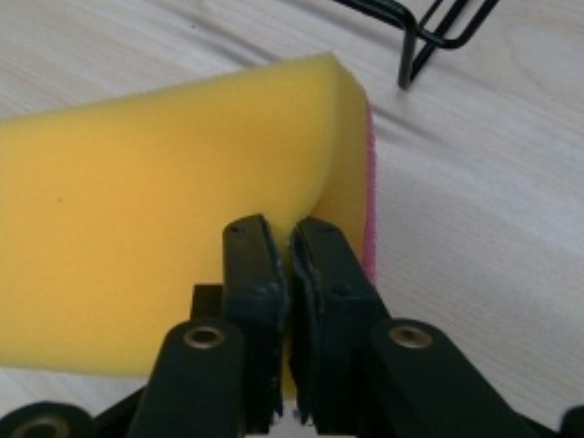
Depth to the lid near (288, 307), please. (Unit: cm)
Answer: Not found
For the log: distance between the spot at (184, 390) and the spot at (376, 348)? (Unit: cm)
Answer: Approx. 2.7 centimetres
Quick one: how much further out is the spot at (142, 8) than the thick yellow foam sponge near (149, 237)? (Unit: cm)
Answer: Approx. 11.0 centimetres
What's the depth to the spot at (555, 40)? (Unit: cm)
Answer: Approx. 20.1 centimetres
